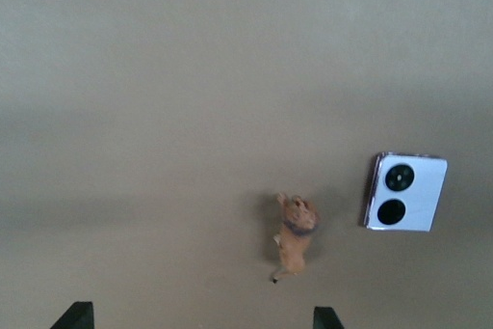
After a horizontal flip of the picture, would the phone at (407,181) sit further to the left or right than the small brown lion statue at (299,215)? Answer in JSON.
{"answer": "left"}
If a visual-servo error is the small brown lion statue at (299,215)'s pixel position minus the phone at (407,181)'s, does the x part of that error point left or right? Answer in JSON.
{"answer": "left"}
